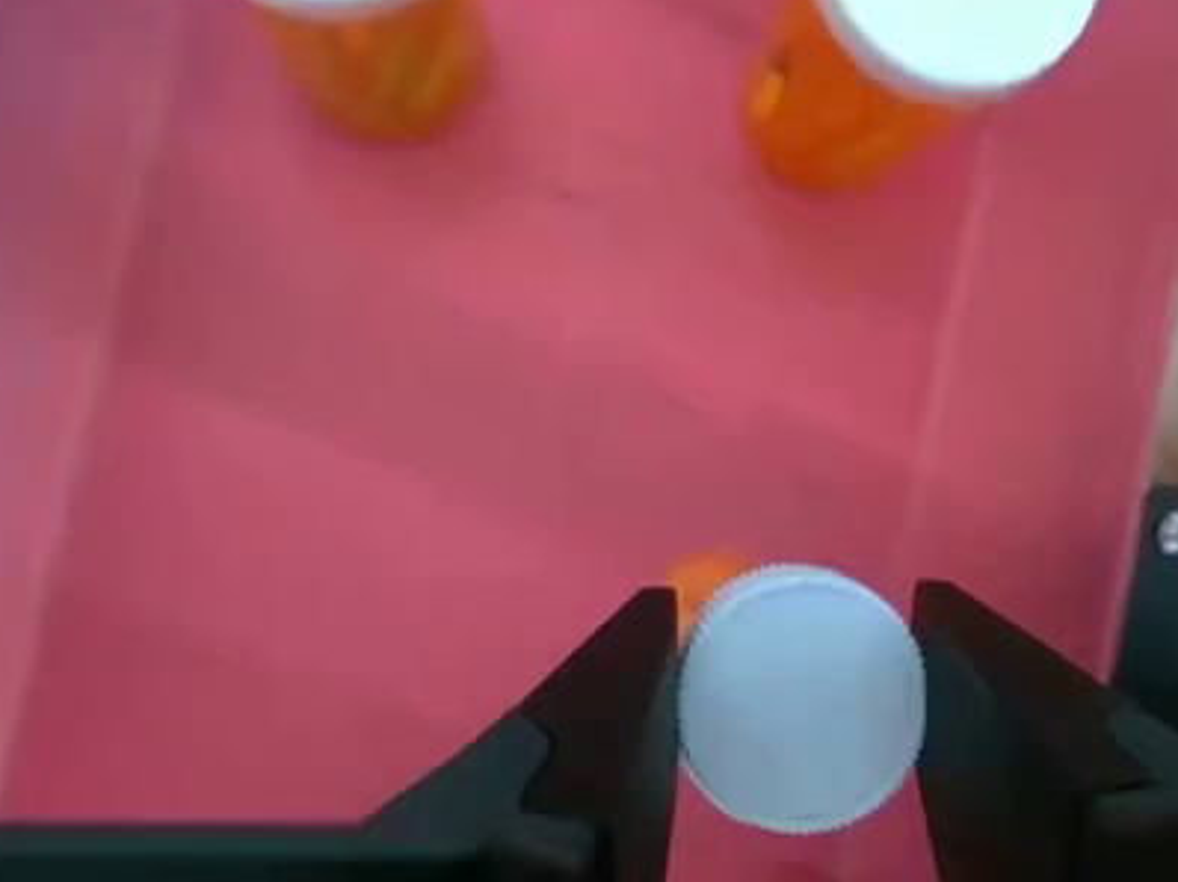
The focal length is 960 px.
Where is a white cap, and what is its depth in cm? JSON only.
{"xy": [812, 699], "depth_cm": 9.7}
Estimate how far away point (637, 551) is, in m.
0.20
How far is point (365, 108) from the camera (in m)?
0.18
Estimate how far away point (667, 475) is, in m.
0.20
